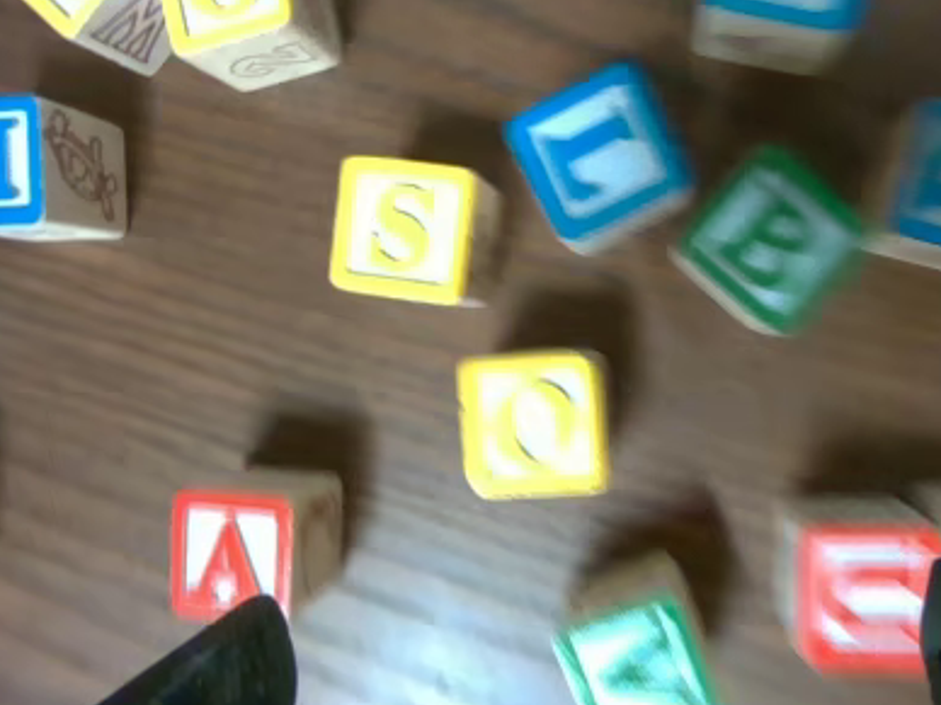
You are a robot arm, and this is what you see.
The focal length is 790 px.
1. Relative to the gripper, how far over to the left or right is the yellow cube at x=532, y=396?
left 0.4 in
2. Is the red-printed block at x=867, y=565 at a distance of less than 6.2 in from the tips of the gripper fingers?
yes
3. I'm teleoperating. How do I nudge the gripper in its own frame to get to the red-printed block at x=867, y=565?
right 2.4 in, down 1.5 in, forward 2.4 in
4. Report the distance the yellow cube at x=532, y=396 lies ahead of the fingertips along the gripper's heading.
roughly 3.2 in
